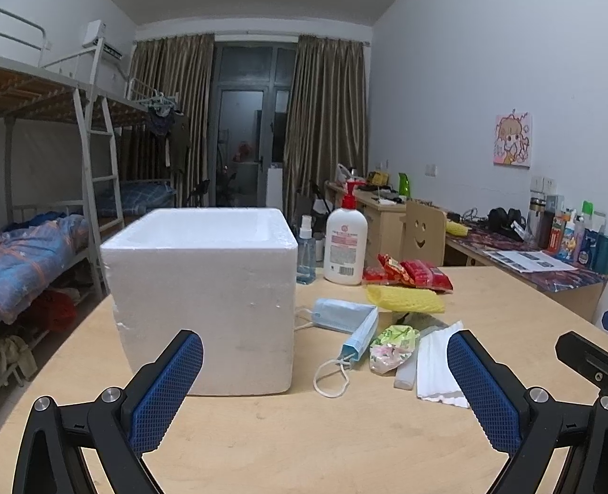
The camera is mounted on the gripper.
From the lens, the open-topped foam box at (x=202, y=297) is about 0.23 m away.
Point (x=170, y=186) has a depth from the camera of 3.32 m.
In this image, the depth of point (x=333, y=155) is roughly 3.64 m.
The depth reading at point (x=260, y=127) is 3.62 m.
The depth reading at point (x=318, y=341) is 0.37 m.
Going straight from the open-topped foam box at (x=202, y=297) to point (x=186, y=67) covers 3.98 m.
